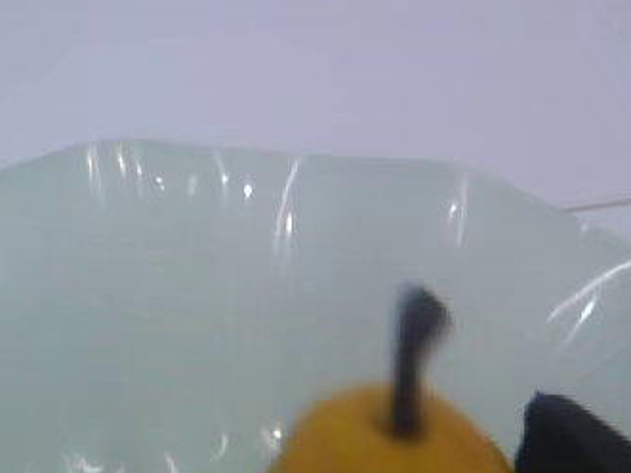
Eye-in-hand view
Input: Hit the plate located at (98, 287) sideways toward the farthest side edge of the frame. Which way is that, left or right?
Output: Right
Input: In a 1x2 grid whose cells are indexed by increasing x, which cell contains the plate located at (98, 287), column 1 or column 0?
Output: Column 0
